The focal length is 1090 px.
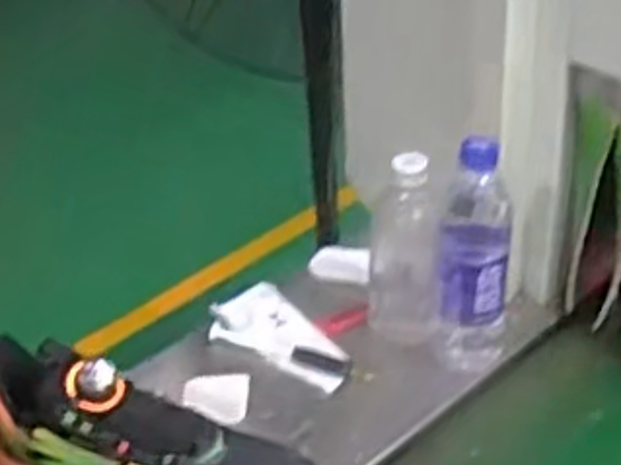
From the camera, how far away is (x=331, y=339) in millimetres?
993

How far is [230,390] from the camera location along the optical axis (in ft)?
3.084

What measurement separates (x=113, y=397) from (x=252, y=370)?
0.657ft

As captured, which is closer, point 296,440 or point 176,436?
point 176,436

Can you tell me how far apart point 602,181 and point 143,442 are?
435 mm

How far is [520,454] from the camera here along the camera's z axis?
3.114 feet

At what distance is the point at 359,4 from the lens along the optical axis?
1032 mm

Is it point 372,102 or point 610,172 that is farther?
point 372,102

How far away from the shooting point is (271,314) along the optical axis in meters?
1.014

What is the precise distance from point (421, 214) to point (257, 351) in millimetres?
197

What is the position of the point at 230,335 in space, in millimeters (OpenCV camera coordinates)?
(-72, 94, 1000)

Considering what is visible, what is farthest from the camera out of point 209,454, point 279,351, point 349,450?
point 279,351

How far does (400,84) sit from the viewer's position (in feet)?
3.335

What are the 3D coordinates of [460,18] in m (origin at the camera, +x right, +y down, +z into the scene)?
(0.125, -0.179, 0.908)

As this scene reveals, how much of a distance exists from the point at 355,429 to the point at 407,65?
335mm

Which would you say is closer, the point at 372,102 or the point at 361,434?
the point at 361,434

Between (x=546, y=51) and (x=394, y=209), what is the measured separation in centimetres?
18.3

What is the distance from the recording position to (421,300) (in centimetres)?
94.5

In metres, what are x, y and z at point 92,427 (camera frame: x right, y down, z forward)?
(-0.155, 0.139, 0.795)

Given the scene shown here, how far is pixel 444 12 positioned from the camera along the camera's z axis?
92.5cm

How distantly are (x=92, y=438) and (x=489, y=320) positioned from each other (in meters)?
0.343

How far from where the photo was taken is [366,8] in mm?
1025

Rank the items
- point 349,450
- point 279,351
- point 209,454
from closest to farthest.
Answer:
point 209,454 < point 349,450 < point 279,351
